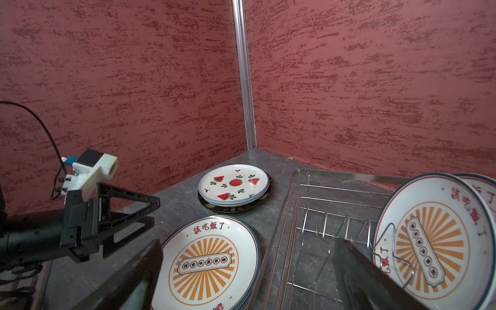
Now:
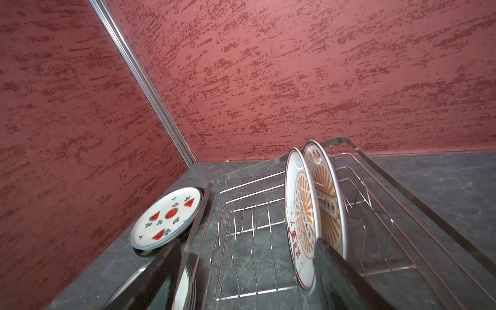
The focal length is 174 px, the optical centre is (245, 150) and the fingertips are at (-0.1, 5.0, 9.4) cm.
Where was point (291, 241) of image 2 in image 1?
[382, 269]
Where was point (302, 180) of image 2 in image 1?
[435, 211]
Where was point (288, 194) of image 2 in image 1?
[385, 218]
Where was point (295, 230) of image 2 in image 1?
[387, 258]
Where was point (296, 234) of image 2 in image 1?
[388, 264]
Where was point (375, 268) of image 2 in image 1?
out of view
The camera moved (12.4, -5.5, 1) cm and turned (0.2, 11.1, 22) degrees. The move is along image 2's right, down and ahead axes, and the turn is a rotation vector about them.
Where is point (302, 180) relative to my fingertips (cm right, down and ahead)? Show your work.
In image 1: (435, 211)
Lens distortion: small
Corrected for the turn = (435, 211) rotated by (-0.2, -11.1, -22) degrees = (381, 144)
Parallax in x = 381 - 302 = 79 px
Pixels from centre = 381 - 245 = 136 px
Depth = (focal length * move right - pixels from centre * move ahead) / parallax = (174 * 12.4 - 136 * 1) / 79 = (2157.6 - 136) / 79 = 2021.6 / 79 = 25.6 cm
Right of the camera ≈ 8.5 cm
Down from the camera ≈ 4.1 cm
Offset = (right, down, depth) - fingertips = (8.5, 4.1, 25.6) - (-0.1, 5.0, 9.4) = (8.6, -0.9, 16.2) cm
Is that point where the fingertips would close? no
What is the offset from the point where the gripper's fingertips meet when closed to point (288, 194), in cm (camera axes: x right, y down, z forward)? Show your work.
In image 1: (385, 218)
Lens distortion: small
Corrected for the turn = (385, 218) rotated by (-0.2, -11.1, -22) degrees = (350, 166)
Parallax in x = 350 - 288 = 62 px
Pixels from centre = 350 - 245 = 105 px
Depth = (focal length * move right - pixels from centre * move ahead) / parallax = (174 * 12.4 - 105 * 1) / 62 = (2157.6 - 105) / 62 = 2052.6 / 62 = 33.1 cm
Right of the camera ≈ 8.3 cm
Down from the camera ≈ 7.8 cm
Offset = (right, down, depth) - fingertips = (8.3, 7.8, 33.1) - (-0.1, 5.0, 9.4) = (8.4, 2.8, 23.7) cm
Is that point where the fingertips would close? no
